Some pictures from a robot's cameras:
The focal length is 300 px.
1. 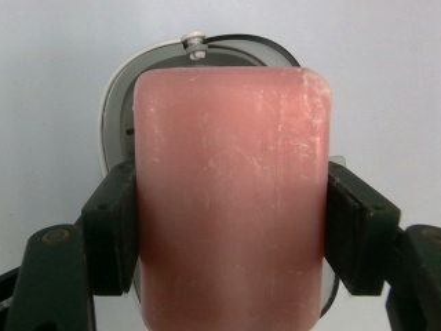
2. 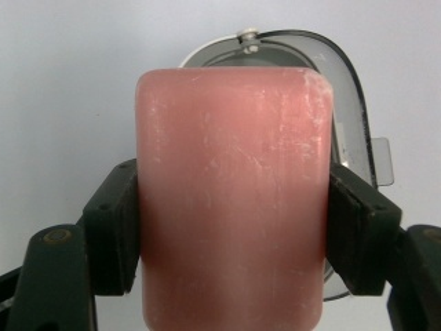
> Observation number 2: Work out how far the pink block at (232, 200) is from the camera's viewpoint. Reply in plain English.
The camera's distance to the pink block at (232, 200) comes out to 3.0 inches.
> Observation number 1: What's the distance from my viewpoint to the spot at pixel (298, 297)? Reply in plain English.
The spot at pixel (298, 297) lies at roughly 3.3 inches from the camera.
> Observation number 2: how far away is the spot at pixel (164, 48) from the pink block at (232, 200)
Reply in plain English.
The distance from the pink block at (232, 200) to the spot at pixel (164, 48) is 5.0 inches.
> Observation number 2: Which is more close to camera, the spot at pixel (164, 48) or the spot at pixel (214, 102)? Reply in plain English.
Of the two, the spot at pixel (164, 48) and the spot at pixel (214, 102), the one nearest the camera is the spot at pixel (214, 102).
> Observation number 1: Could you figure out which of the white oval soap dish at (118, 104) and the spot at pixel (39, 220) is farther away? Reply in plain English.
When the white oval soap dish at (118, 104) and the spot at pixel (39, 220) are compared by camera distance, the farther is the spot at pixel (39, 220).
